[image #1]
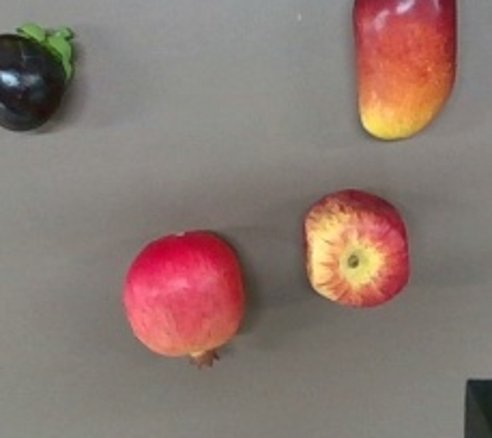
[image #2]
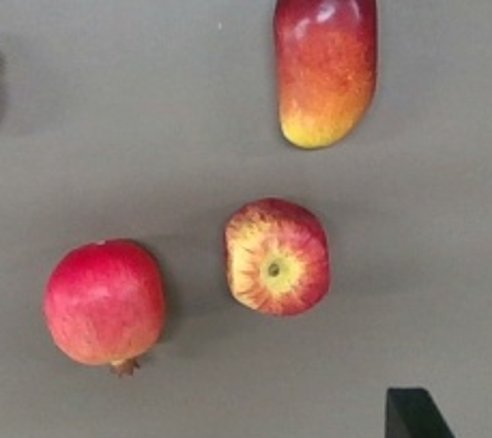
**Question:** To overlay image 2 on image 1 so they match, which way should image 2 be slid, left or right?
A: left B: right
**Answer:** B: right

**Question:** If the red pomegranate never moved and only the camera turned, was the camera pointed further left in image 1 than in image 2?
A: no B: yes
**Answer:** B: yes

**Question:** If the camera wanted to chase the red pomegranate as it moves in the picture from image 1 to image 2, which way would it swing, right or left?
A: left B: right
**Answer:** A: left

